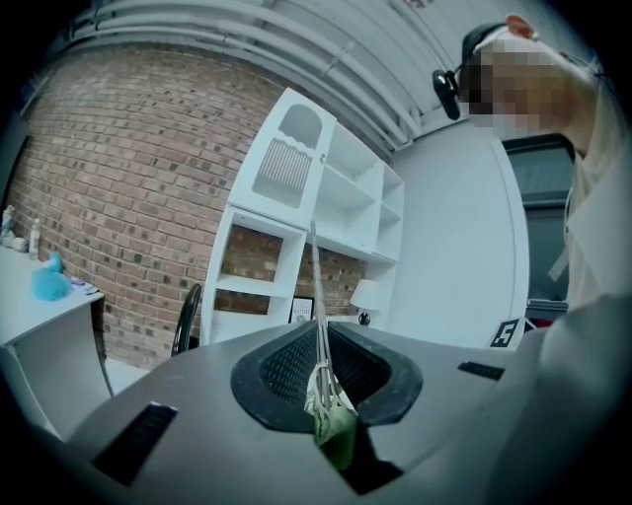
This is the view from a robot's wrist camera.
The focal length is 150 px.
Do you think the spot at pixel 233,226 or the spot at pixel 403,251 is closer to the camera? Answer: The spot at pixel 233,226.
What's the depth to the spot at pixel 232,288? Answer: 16.6in.
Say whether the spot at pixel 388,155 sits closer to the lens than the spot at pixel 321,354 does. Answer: No.
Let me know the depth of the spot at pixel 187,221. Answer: 22.0in.
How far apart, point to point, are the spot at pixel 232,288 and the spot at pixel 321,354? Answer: 16.7in.
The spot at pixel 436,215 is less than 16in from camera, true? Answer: No.
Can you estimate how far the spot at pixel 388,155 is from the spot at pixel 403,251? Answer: 46.9in.
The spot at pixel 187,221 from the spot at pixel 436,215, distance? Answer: 61.7in.
